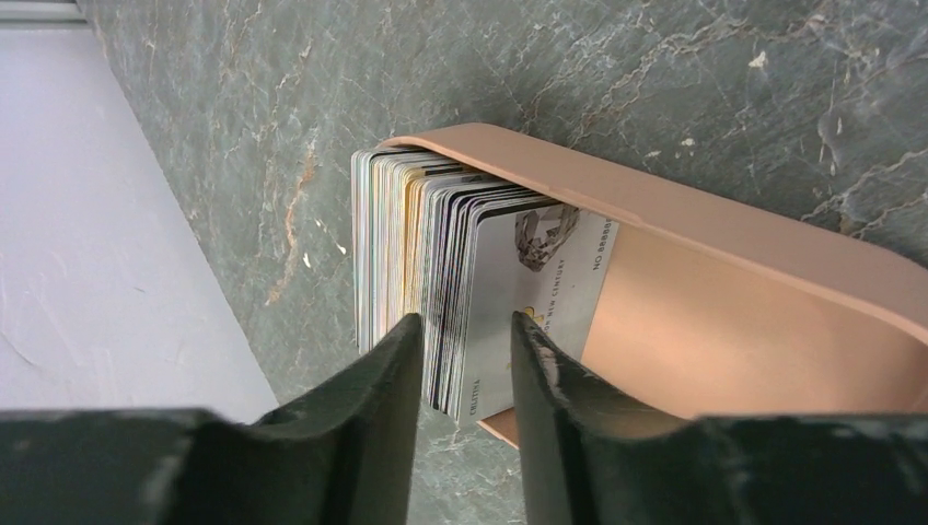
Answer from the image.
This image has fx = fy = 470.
Which way should the gripper drift, right or left, to bump into the salmon-pink tray seen at (x=744, y=296)?

right

If the image were rotated a full 360 degrees, which side would the salmon-pink tray seen at (x=744, y=296) be on, left or right?

right

